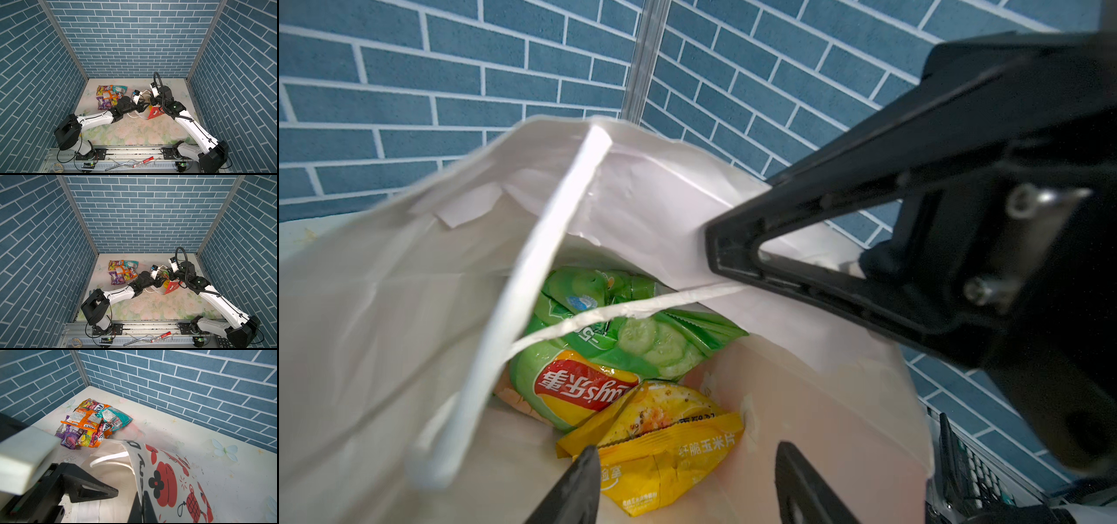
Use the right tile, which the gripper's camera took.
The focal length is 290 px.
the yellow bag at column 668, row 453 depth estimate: 204 millimeters
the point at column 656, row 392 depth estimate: 220 millimeters
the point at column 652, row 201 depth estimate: 90 millimeters
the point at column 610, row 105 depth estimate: 606 millimeters
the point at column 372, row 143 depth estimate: 354 millimeters
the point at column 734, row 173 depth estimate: 84 millimeters
